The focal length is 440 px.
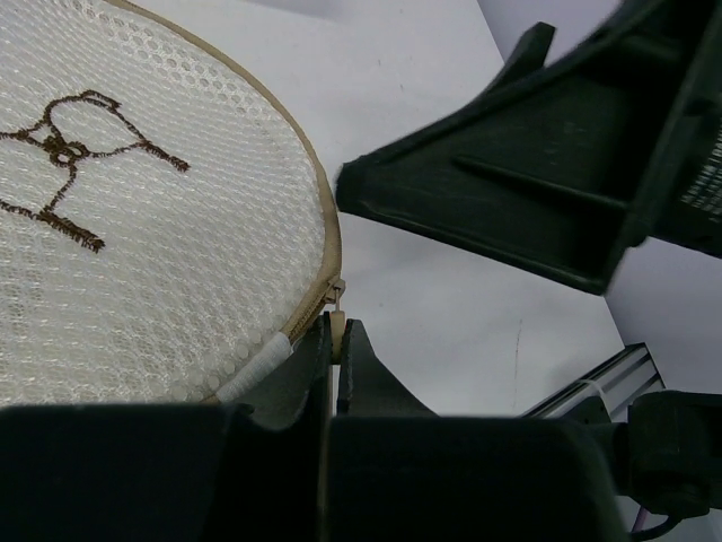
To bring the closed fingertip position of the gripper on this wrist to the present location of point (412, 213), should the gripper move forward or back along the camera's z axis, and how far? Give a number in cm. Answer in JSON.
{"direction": "back", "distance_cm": 2.2}

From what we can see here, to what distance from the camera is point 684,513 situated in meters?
0.33

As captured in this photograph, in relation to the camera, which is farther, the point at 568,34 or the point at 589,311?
the point at 568,34

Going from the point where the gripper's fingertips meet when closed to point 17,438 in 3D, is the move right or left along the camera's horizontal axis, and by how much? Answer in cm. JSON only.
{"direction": "left", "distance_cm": 2.0}

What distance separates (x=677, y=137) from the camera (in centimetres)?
11.5

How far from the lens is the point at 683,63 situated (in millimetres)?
110

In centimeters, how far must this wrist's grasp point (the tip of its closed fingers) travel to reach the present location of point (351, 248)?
22.6

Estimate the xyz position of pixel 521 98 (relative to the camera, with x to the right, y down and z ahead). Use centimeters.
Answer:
(4.5, -4.8, 12.1)

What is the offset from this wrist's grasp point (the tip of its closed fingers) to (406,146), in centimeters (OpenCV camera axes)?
(1.9, -5.3, -2.7)

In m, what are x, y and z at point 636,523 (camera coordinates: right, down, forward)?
(0.285, 0.256, 0.449)

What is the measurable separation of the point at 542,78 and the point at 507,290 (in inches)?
15.41

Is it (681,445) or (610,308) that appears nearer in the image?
(681,445)

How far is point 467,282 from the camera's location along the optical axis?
448 millimetres

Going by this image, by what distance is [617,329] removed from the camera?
25.68 inches

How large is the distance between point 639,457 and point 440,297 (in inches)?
7.97

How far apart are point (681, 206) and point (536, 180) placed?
0.07 metres

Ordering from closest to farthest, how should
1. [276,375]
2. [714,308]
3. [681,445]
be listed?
[276,375] < [681,445] < [714,308]

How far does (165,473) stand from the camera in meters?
0.03

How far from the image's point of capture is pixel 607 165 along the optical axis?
12.3 centimetres

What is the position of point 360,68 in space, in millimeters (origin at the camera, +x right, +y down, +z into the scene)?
(1, -216, 462)

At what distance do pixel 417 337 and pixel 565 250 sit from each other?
264mm

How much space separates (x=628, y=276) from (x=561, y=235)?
59.9 centimetres

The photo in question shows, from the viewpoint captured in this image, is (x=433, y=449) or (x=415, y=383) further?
(x=415, y=383)

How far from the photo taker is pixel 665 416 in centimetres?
34.7

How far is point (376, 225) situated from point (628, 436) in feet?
0.92

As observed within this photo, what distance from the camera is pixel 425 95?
0.52m

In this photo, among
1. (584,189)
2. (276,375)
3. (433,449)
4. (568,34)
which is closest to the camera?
(433,449)
